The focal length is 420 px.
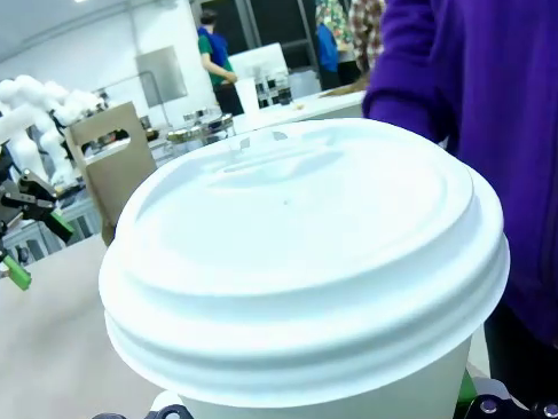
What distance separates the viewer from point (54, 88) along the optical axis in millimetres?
2164

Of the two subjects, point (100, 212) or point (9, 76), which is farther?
point (9, 76)

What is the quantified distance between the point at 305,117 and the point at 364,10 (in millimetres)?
1096

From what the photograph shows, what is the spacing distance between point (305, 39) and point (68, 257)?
6.416 metres

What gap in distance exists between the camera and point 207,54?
13.308ft

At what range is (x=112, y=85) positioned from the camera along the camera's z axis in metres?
5.788

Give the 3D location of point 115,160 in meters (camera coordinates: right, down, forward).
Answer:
(-0.193, -0.059, 0.466)

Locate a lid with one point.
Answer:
(293, 234)

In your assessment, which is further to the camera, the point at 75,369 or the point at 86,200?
the point at 86,200

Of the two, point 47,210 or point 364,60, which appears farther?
point 364,60

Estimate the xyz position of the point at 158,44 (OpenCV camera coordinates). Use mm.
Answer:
(-1837, -2523, 5851)

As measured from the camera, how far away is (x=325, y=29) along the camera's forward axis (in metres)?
4.225

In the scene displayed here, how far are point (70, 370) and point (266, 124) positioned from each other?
1282mm

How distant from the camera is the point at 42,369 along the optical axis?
0.393 metres

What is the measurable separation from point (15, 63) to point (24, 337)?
6.431 m

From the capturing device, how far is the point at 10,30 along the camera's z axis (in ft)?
14.231

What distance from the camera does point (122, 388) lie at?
334 mm

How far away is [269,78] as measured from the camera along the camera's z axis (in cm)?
503.5
